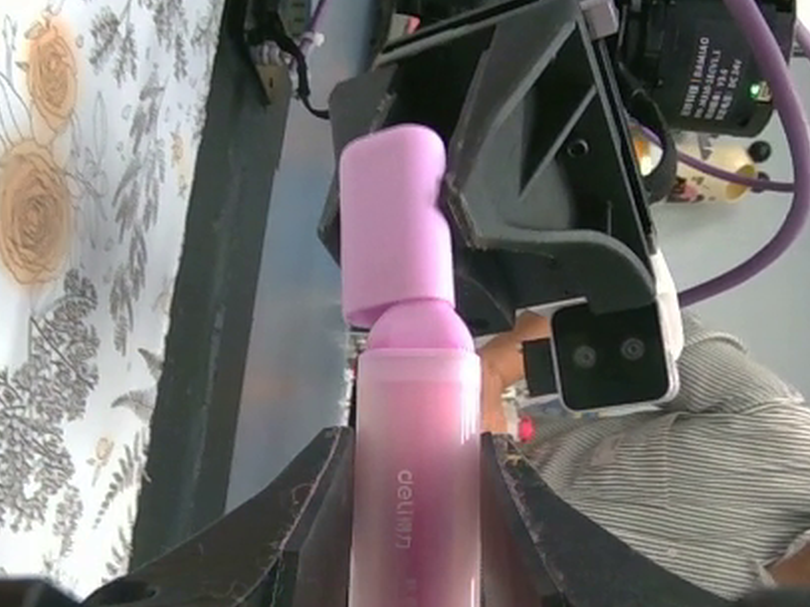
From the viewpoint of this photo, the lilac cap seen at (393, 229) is 0.155 m away.
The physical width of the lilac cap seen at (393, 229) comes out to 0.022 m.
